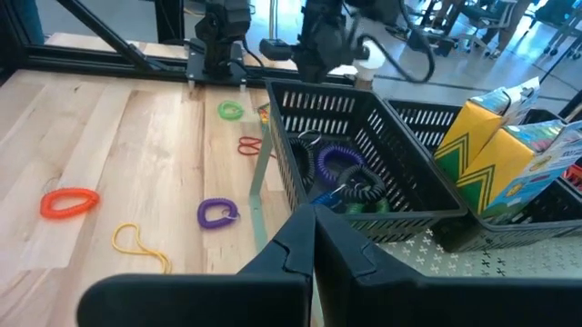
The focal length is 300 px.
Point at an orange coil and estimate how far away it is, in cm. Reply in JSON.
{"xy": [71, 192], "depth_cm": 36.9}
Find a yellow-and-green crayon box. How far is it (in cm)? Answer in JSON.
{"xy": [530, 151], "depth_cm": 16.8}
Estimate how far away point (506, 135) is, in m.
0.179
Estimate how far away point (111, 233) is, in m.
0.345
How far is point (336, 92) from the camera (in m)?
0.281
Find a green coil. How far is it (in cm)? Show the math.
Location: (231, 110)
Edge pixels: (218, 110), (243, 110)
Span in the image = 243 − 218 = 25 px
True span ≈ 4.8 cm
Distance = focal length × true span ÷ span in the image = 300 × 4.8 ÷ 25 = 57.6 cm
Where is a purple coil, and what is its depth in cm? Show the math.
Location: (213, 203)
Edge pixels: (197, 213), (237, 213)
Span in the image = 237 − 197 = 40 px
True span ≈ 5.2 cm
Distance = focal length × true span ÷ span in the image = 300 × 5.2 ÷ 40 = 39.0 cm
